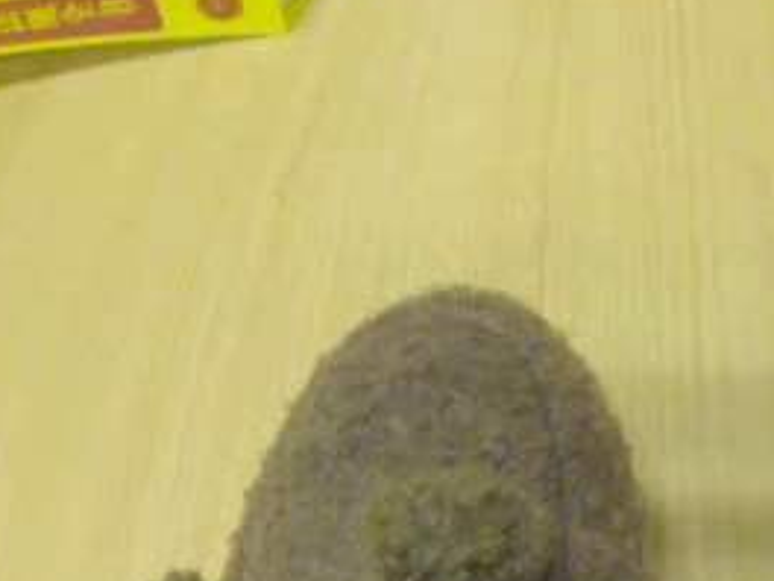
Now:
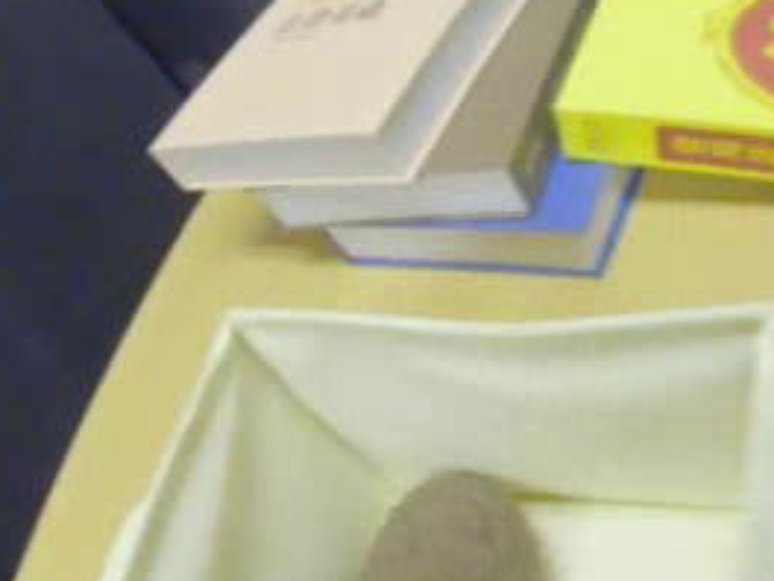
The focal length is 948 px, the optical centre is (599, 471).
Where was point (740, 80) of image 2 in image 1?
out of view
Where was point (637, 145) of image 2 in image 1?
out of view
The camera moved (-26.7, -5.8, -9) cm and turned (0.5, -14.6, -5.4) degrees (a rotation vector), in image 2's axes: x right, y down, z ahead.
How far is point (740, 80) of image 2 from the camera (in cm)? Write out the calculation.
Same point in image 1: out of view, so can't triangulate
Estimated depth ≈ 44.0 cm
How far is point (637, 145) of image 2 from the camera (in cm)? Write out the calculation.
Same point in image 1: out of view, so can't triangulate
Estimated depth ≈ 45.8 cm
